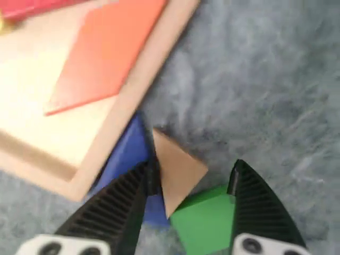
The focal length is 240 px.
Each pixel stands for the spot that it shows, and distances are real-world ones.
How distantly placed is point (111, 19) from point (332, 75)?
0.342 ft

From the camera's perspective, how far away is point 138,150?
0.118 metres

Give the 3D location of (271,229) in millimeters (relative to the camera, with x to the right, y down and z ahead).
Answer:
(34, 35, 80)

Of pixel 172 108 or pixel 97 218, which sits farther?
pixel 172 108

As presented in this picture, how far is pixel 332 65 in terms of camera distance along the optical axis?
0.372 ft

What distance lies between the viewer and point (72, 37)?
10.1 cm

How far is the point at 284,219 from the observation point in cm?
8.4

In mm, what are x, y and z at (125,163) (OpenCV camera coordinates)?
(-20, 19, 119)

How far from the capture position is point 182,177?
0.391 feet

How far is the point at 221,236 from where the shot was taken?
13.5 cm

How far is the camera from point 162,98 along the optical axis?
116mm

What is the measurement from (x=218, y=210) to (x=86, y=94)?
8.9cm

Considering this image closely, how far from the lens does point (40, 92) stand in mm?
111

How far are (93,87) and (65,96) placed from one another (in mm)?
13

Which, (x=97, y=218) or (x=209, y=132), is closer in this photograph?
(x=97, y=218)

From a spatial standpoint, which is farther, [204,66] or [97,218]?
[204,66]
